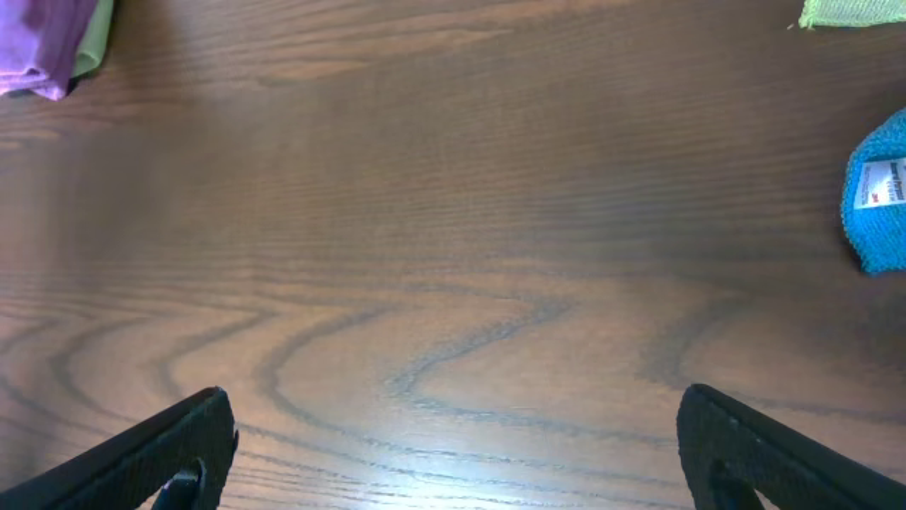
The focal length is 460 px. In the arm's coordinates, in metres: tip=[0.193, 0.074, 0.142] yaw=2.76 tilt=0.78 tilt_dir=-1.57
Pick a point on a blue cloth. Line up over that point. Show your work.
Blue cloth: at (872, 225)
Where the gripper would land: (553, 401)
Error right in the image ≈ 0.146 m
Error up in the image ≈ 0.077 m
Image right, in the arm's axes = (cos(yaw), sin(yaw)) = (cos(2.76), sin(2.76)) = (-0.928, 0.372)
Image up, in the arm's axes = (-sin(yaw), cos(yaw)) = (-0.372, -0.928)
Move = error right × image right + error up × image up = 0.146 × (-0.928, 0.372) + 0.077 × (-0.372, -0.928) = (-0.164, -0.017) m
Goal = tip + move = (0.193, 0.074) + (-0.164, -0.017) = (0.029, 0.057) m
Length of the move = √((-0.164)² + (-0.017)²) = 0.165 m
Already lined up (within 0.02 m)? 0.165 ≥ 0.02, so no
